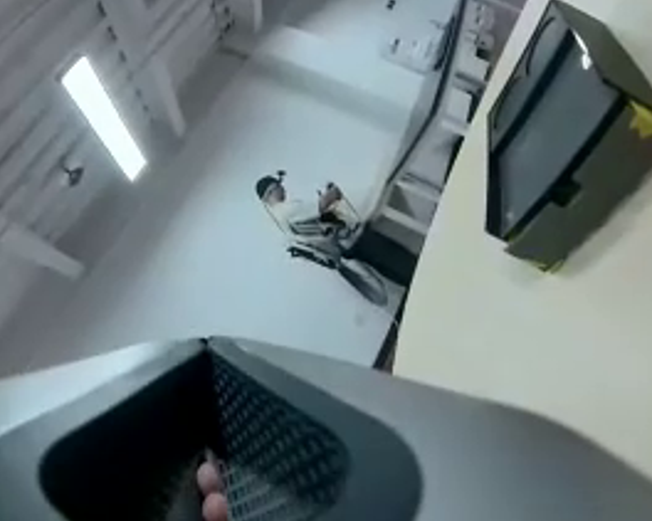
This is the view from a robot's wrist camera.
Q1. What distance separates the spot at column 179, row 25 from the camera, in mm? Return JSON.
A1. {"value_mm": 2725}

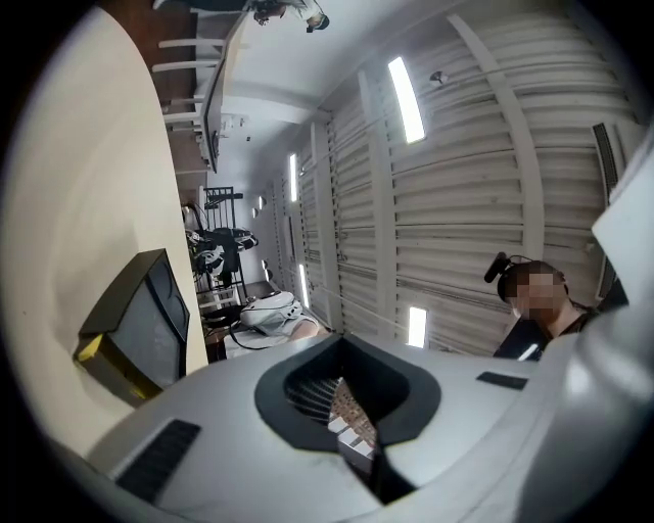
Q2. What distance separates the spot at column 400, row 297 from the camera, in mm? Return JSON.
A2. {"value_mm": 2305}

